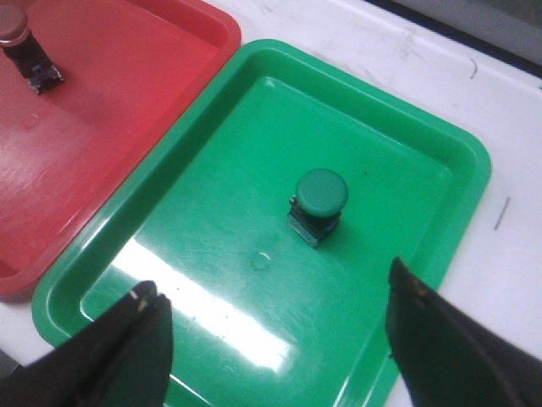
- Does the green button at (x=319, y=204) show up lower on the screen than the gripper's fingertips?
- no
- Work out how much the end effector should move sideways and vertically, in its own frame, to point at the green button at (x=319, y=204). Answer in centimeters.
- right: 3.2 centimeters, down: 3.9 centimeters
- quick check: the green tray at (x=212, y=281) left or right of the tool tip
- left
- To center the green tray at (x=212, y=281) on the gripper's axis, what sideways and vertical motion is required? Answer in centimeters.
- left: 5.0 centimeters, down: 11.7 centimeters
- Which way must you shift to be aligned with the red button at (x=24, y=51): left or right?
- left
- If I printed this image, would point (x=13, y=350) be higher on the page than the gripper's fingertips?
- no
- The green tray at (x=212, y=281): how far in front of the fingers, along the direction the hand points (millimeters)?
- 198 millimeters
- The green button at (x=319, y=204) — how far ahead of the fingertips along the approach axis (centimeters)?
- 17.4 centimeters
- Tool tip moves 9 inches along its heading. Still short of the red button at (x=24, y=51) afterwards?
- yes
